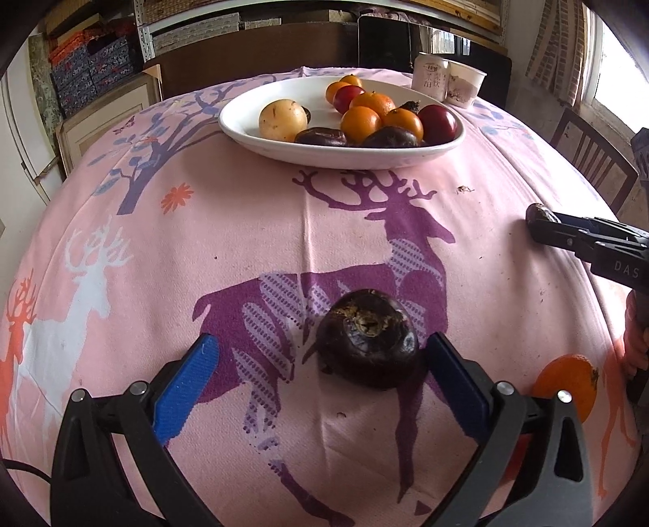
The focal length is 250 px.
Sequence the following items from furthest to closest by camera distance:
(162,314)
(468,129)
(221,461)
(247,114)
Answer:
(468,129)
(247,114)
(162,314)
(221,461)

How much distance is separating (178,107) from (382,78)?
0.416 meters

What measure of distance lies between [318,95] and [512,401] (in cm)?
37.2

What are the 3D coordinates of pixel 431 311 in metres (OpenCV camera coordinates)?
(0.058, 0.024, 0.122)

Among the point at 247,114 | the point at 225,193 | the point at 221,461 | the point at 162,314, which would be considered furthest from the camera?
the point at 247,114

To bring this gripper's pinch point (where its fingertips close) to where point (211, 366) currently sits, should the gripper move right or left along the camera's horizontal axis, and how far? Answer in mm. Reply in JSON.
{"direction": "left", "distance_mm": 51}

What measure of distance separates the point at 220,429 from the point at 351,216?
0.474 feet

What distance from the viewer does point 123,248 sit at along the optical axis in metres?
0.148

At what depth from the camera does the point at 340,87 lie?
24.4 cm

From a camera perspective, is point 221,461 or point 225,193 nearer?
point 221,461

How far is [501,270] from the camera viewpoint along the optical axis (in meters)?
0.136

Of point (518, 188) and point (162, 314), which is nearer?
point (162, 314)

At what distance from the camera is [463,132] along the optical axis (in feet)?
0.590

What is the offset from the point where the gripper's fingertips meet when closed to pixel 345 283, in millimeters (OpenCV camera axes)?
(13, -26, 3)

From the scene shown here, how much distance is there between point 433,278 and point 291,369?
9.2 cm

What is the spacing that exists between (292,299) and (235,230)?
6.5 cm

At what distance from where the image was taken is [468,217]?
16.4 cm

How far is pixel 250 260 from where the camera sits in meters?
0.142

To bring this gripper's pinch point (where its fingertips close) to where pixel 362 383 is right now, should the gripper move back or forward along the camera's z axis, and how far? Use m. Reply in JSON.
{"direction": "back", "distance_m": 0.035}

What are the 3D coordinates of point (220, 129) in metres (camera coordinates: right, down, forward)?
(-0.120, -0.162, 0.245)

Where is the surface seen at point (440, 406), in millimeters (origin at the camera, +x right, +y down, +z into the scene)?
(55, 65, 93)

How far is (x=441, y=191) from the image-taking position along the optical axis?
0.592ft

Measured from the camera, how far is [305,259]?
14.1 cm

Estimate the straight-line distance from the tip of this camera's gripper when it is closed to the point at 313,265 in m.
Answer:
0.037

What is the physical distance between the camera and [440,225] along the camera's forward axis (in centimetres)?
15.7

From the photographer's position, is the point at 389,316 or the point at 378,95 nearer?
the point at 389,316

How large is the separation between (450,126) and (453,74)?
0.267 meters
